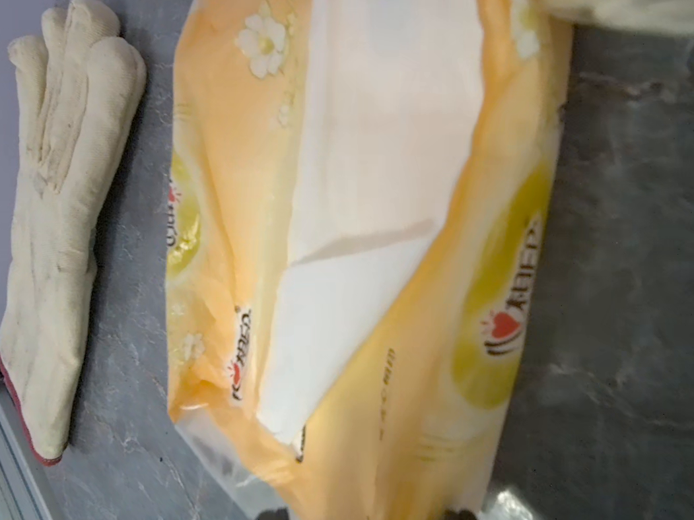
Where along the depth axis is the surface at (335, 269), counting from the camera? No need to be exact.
Roughly 10 cm.
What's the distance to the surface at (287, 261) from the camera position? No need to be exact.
Roughly 11 cm.
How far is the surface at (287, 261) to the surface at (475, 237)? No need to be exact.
Roughly 5 cm.
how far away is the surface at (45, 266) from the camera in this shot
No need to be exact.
Roughly 25 cm.
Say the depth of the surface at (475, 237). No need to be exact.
Roughly 8 cm.
